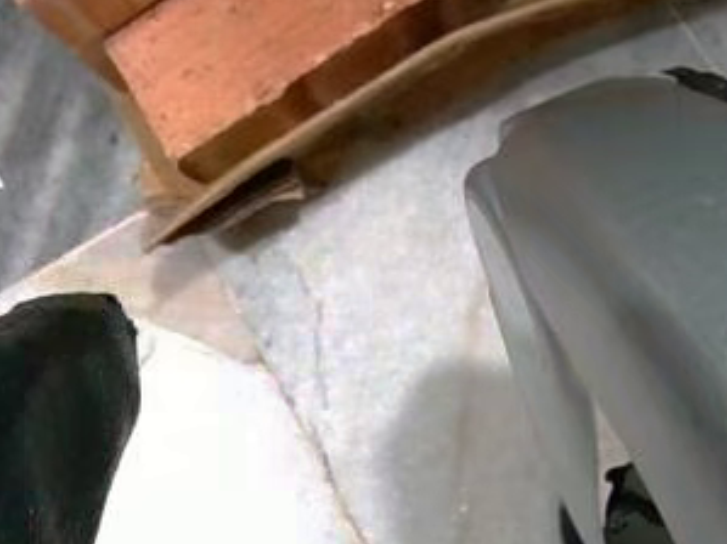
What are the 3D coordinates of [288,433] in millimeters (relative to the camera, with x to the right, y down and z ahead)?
(-45, 96, 590)

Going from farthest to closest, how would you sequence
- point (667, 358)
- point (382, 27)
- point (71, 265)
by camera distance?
point (71, 265) → point (382, 27) → point (667, 358)

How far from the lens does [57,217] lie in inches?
26.02

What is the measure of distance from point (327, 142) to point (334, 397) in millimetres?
151

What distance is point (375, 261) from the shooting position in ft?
1.949

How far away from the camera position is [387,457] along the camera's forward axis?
57.3 cm

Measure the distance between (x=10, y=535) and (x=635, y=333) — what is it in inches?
4.33

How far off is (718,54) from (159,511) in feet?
1.401

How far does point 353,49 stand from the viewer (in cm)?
55.2

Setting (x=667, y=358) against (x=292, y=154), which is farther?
(x=292, y=154)

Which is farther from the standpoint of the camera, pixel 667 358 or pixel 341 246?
pixel 341 246

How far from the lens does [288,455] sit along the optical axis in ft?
1.930

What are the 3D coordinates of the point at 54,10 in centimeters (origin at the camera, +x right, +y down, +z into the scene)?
(-16.6, -14.0, 53.6)

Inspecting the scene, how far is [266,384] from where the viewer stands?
0.599 meters

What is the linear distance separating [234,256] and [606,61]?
25.2cm

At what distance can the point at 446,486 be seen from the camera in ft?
1.840

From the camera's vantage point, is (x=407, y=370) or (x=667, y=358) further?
(x=407, y=370)

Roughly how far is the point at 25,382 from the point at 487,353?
0.505 meters

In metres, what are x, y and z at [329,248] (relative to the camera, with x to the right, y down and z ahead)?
(-0.021, -0.014, 0.602)

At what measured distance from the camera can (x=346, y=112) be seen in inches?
21.12

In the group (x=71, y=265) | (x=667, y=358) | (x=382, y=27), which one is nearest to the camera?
(x=667, y=358)

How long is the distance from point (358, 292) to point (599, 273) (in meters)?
0.423

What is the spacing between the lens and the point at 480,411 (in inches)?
22.24
